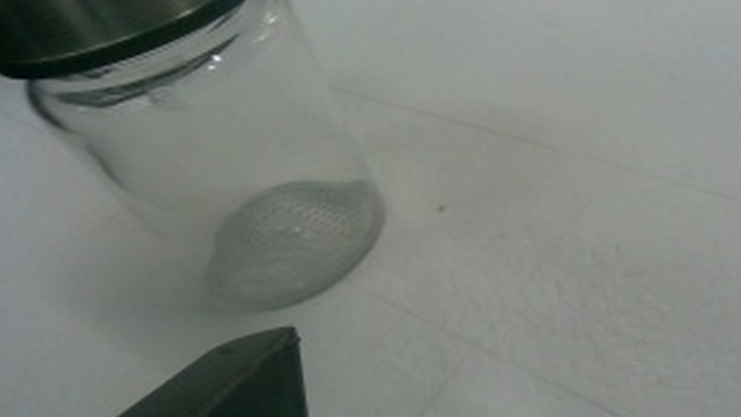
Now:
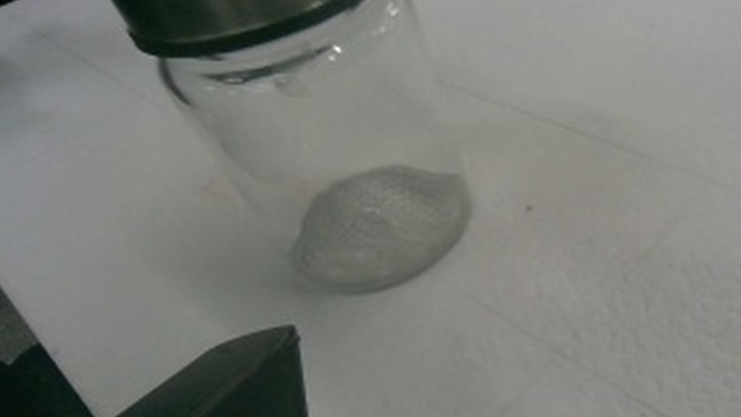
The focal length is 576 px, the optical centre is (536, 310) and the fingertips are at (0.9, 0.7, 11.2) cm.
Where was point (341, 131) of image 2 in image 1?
[232, 144]
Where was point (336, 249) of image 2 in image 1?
[248, 266]
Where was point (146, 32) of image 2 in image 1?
[0, 55]
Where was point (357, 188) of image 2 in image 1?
[266, 205]
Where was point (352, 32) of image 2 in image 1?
[230, 41]
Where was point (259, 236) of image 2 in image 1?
[167, 262]
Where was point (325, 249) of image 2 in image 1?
[238, 268]
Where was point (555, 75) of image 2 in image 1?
[460, 76]
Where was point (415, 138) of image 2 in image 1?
[317, 148]
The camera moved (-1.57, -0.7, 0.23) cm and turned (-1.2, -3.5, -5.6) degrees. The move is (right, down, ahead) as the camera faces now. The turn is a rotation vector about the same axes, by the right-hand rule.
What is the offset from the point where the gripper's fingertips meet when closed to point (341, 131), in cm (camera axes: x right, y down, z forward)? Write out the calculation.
In image 1: (232, 144)
Lens distortion: small
Corrected for the turn = (232, 144) rotated by (1.2, 3.5, 5.6) degrees = (291, 109)
Parallax in x = 291 - 341 = -50 px
Pixels from centre = 291 - 536 = -245 px
Depth = (focal length · move right - pixels from centre · move ahead) / parallax = (576 · (-1.57) - (-245) · 0.23) / (-50) = (-904.32 - (-56.35)) / (-50) = -847.97 / (-50) = 17.0 cm
Right of the camera = (x - centre x) · depth / focal length = (341 - 536) · 17.0 / 576 = -5.8 cm
Down from the camera = (y - centre y) · depth / focal length = (131 - 310) · 17.0 / 576 = -5.3 cm
Offset = (right, down, depth) - fingertips = (-5.8, -5.3, 17.0) - (0.9, 0.7, 11.2) = (-6.7, -6.0, 5.8) cm
Would closing now pinch that exact spot? no
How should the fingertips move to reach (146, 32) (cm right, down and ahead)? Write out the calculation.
In image 1: (0, 55)
Lens distortion: small
Corrected for the turn = (0, 55) rotated by (1.2, 3.5, 5.6) degrees = (83, 6)
Parallax in x = 83 - 146 = -63 px
Pixels from centre = 83 - 536 = -453 px
Depth = (focal length · move right - pixels from centre · move ahead) / parallax = (576 · (-1.57) - (-453) · 0.23) / (-63) = (-904.32 - (-104.19)) / (-63) = -800.13 / (-63) = 12.7 cm
Right of the camera = (x - centre x) · depth / focal length = (146 - 536) · 12.7 / 576 = -8.6 cm
Down from the camera = (y - centre y) · depth / focal length = (32 - 310) · 12.7 / 576 = -6.1 cm
Offset = (right, down, depth) - fingertips = (-8.6, -6.1, 12.7) - (0.9, 0.7, 11.2) = (-9.5, -6.8, 1.5) cm
Would closing now pinch that exact spot? no
